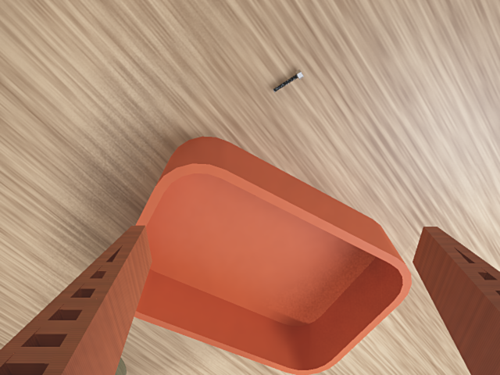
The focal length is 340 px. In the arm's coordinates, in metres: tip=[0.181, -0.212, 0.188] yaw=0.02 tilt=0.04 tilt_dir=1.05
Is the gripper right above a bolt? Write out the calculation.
Bolt: at (293, 78)
Where the gripper would land: (263, 128)
Error right in the image ~ 0.017 m
Error up in the image ~ 0.032 m
Image right, in the arm's axes = (cos(yaw), sin(yaw)) = (cos(0.02), sin(0.02)) = (1.000, 0.020)
Image up, in the arm's axes = (-sin(yaw), cos(yaw)) = (-0.020, 1.000)
Move = error right * image right + error up * image up = 0.017 * (1.000, 0.020) + 0.032 * (-0.020, 1.000) = (0.016, 0.032) m
Goal = tip + move = (0.181, -0.212) + (0.016, 0.032) = (0.197, -0.180) m
Length of the move = sqrt(0.016**2 + 0.032**2) = 0.036 m
Lined up (within 0.02 m)? 0.036 >= 0.02, so no
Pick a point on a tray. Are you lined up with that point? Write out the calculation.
Tray: at (263, 261)
Where the gripper would land: (263, 128)
Error right in the image ~ 0.002 m
Error up in the image ~ -0.108 m
Image right, in the arm's axes = (cos(yaw), sin(yaw)) = (cos(0.02), sin(0.02)) = (1.000, 0.020)
Image up, in the arm's axes = (-sin(yaw), cos(yaw)) = (-0.020, 1.000)
Move = error right * image right + error up * image up = 0.002 * (1.000, 0.020) + (-0.108) * (-0.020, 1.000) = (0.004, -0.108) m
Goal = tip + move = (0.181, -0.212) + (0.004, -0.108) = (0.185, -0.320) m
Length of the move = sqrt(0.004**2 + (-0.108)**2) = 0.108 m
Lined up (within 0.02 m)? 0.108 >= 0.02, so no
